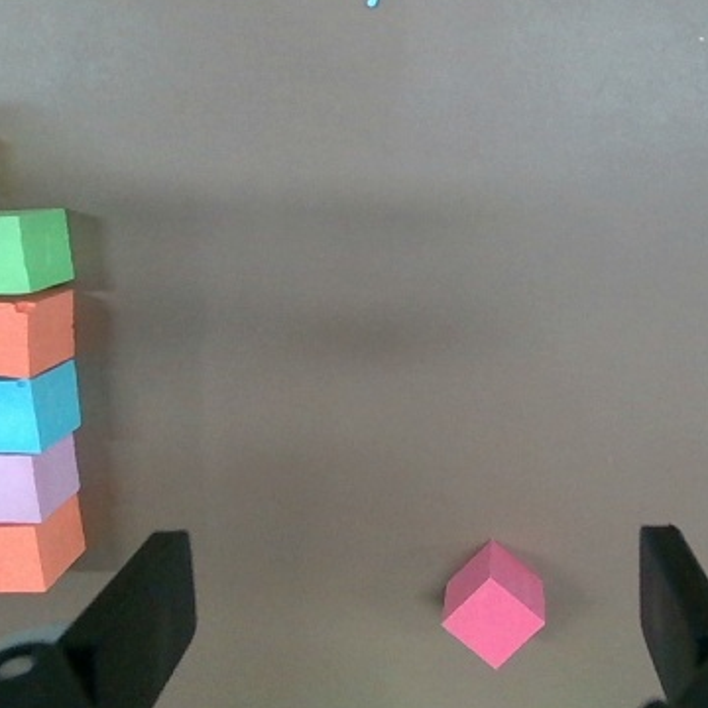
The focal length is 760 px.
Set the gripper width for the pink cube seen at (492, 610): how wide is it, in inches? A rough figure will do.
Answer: 3 inches
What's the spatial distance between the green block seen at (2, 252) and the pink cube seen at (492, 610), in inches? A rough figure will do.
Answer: 18 inches
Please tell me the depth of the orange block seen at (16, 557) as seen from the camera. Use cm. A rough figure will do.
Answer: 61 centimetres
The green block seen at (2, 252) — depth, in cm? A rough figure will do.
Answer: 57 centimetres
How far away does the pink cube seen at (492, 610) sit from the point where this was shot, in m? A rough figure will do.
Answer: 0.60 metres
